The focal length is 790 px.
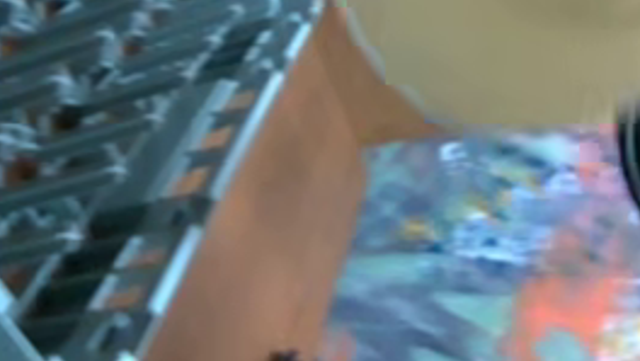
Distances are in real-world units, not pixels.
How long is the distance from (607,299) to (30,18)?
0.873 metres

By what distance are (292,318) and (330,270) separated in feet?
0.380

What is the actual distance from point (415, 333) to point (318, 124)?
1.369 ft

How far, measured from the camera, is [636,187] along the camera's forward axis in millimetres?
355

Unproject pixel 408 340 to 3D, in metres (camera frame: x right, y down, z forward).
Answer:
(0.135, 0.239, 1.172)

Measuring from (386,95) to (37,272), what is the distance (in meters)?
0.595

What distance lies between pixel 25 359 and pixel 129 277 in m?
0.105

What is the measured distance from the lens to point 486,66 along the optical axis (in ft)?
0.770

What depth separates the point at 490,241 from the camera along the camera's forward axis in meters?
1.089

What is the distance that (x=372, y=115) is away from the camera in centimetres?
100.5

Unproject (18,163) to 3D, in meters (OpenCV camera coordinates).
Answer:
(-0.170, -0.010, 0.478)

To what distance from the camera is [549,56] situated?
0.232 metres

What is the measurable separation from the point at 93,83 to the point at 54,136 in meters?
0.060

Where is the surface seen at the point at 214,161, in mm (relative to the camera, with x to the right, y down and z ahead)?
(-65, -12, 515)

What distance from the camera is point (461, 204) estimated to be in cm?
107.4

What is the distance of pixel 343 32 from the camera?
3.110 feet

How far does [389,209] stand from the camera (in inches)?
42.74

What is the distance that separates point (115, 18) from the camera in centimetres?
47.5
